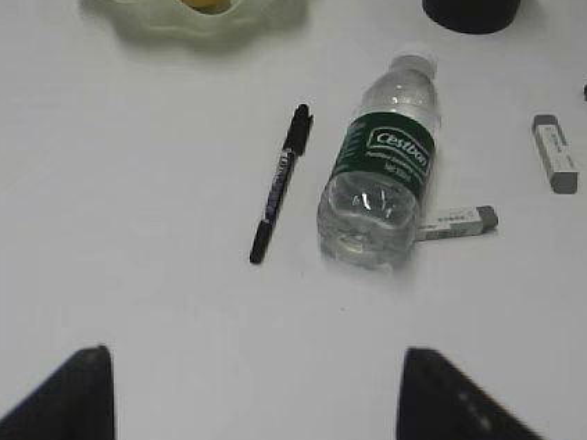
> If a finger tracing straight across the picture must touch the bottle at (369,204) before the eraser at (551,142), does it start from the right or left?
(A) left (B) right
A
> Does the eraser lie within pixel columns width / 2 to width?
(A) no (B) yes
B
